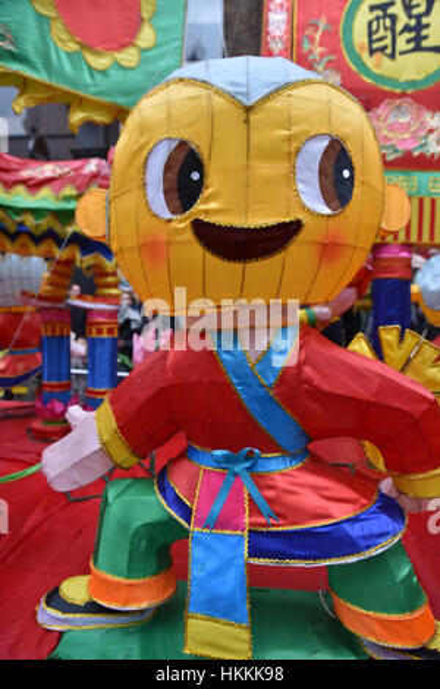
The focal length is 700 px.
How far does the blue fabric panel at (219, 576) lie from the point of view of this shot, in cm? Estimated at 184.5 cm.
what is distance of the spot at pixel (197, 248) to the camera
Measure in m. The spot at pixel (197, 248) sits about 1.794 m away.
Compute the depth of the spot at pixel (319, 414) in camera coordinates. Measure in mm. Approximately 1911 mm.
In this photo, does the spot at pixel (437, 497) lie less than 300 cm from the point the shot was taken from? Yes
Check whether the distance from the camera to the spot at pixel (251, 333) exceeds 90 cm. Yes
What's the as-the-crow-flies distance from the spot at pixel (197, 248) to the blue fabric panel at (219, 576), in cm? Roughly 86.2 cm in a straight line.
